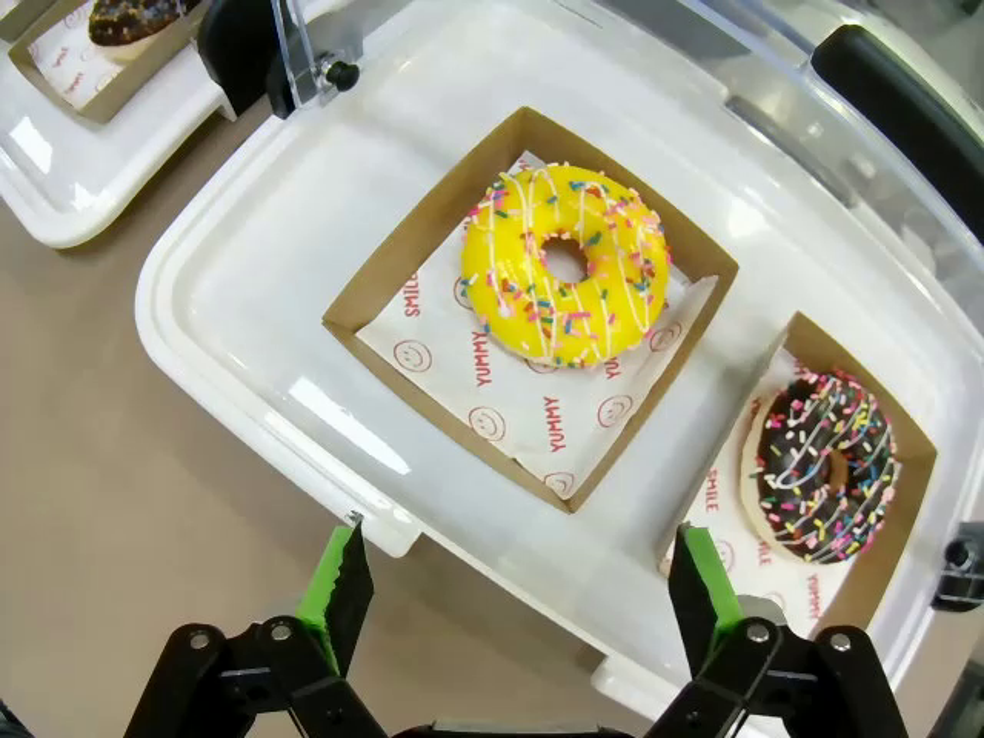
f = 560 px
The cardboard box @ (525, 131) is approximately 13.2cm in width.
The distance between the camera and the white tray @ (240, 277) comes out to 23.5cm.
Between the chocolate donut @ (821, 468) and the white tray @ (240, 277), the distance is 28.0cm.
